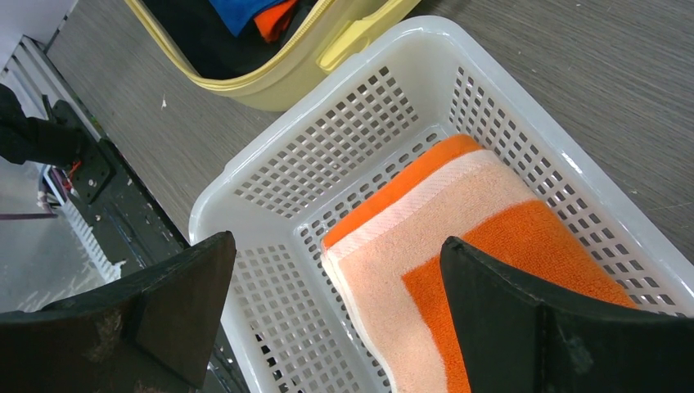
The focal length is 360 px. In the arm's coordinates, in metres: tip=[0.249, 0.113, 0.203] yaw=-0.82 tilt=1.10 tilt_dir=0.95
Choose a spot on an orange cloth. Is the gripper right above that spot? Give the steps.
Orange cloth: at (273, 20)
Going straight down, the gripper lands at: (402, 255)
Error right in the picture ≈ -0.131 m
Error up in the picture ≈ 0.251 m
Picture right, in the arm's axes = (cos(yaw), sin(yaw)) = (cos(-0.82), sin(-0.82)) = (0.682, -0.731)
Picture up, in the arm's axes = (-sin(yaw), cos(yaw)) = (0.731, 0.682)
Move = error right * picture right + error up * picture up = -0.131 * (0.682, -0.731) + 0.251 * (0.731, 0.682) = (0.094, 0.267) m
Goal = tip + move = (0.249, 0.113) + (0.094, 0.267) = (0.343, 0.380) m
Distance to move = sqrt(0.094^2 + 0.267^2) = 0.283 m
Lined up (within 0.02 m)? 0.283 >= 0.02, so no
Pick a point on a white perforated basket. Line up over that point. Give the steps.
White perforated basket: at (420, 90)
Going straight down, the gripper lands at: (402, 255)
Error right in the picture ≈ 0.021 m
Error up in the picture ≈ 0.132 m
Picture right, in the arm's axes = (cos(yaw), sin(yaw)) = (cos(-0.82), sin(-0.82)) = (0.682, -0.731)
Picture up, in the arm's axes = (-sin(yaw), cos(yaw)) = (0.731, 0.682)
Move = error right * picture right + error up * picture up = 0.021 * (0.682, -0.731) + 0.132 * (0.731, 0.682) = (0.111, 0.075) m
Goal = tip + move = (0.249, 0.113) + (0.111, 0.075) = (0.360, 0.188) m
Distance to move = sqrt(0.111^2 + 0.075^2) = 0.134 m
Lined up already (within 0.02 m)? 0.134 >= 0.02, so no
